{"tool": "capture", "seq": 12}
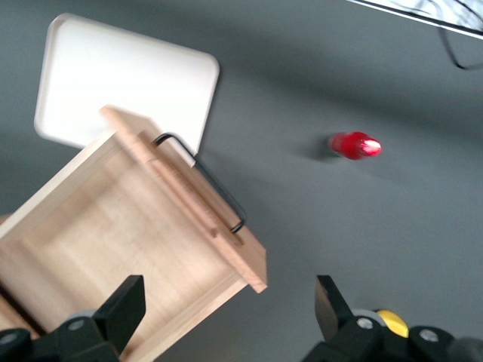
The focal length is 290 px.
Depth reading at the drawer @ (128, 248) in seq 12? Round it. approximately 47 cm
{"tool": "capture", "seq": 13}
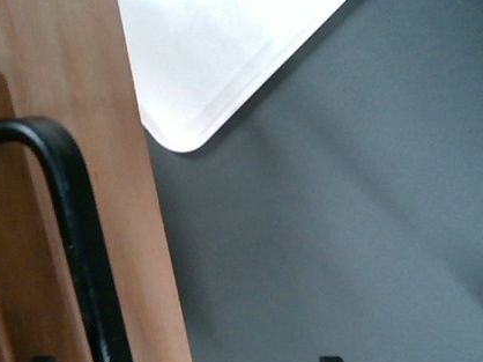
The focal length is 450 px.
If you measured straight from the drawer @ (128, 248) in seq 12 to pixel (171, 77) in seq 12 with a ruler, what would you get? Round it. approximately 37 cm
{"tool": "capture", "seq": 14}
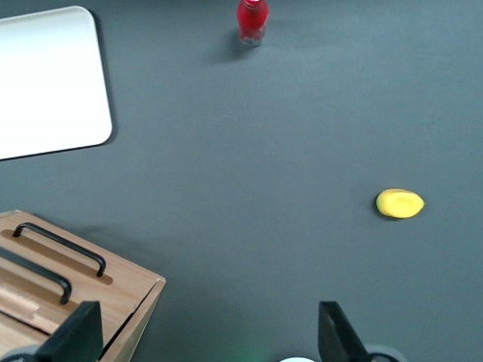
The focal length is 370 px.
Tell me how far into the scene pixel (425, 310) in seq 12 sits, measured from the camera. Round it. approximately 67 cm
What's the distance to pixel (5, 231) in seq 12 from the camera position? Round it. approximately 42 cm
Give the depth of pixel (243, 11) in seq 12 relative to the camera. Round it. approximately 61 cm
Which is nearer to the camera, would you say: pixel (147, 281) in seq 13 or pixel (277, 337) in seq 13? pixel (147, 281) in seq 13
